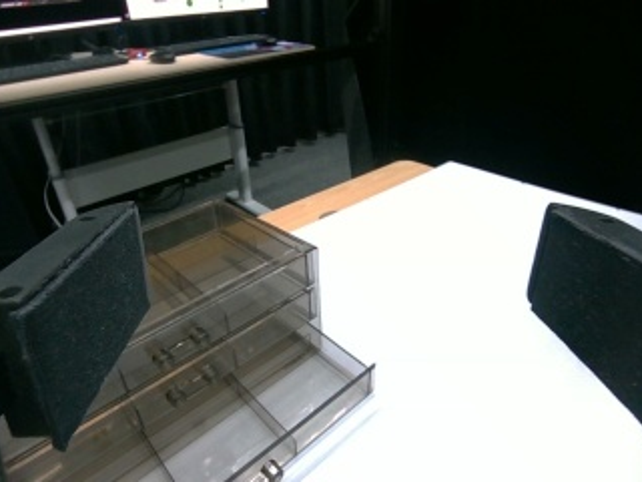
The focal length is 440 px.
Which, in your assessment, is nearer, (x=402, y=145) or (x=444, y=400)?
(x=444, y=400)

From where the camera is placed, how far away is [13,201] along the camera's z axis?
5.111ft

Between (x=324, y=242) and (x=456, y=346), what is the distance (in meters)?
0.216

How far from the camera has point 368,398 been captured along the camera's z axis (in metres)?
0.334

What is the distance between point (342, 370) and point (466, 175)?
0.468 m

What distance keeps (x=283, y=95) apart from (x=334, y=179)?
68.8cm

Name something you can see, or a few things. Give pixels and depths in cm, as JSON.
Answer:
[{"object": "keyboard", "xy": [43, 67], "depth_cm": 128.3}]

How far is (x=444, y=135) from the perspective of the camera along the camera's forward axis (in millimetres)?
1341

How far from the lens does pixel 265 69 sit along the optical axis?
1.350 metres

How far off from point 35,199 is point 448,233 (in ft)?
6.244

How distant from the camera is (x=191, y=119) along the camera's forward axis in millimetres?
2260

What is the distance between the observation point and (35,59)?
1.579m

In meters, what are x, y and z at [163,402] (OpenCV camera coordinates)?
(-0.099, 0.102, 0.270)

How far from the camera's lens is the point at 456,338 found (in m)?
0.386

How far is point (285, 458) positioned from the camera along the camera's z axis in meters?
0.281

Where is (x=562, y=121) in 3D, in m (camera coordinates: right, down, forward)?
(0.534, -0.264, 0.975)

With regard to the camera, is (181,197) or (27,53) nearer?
(27,53)

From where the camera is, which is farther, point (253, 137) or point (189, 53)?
point (253, 137)
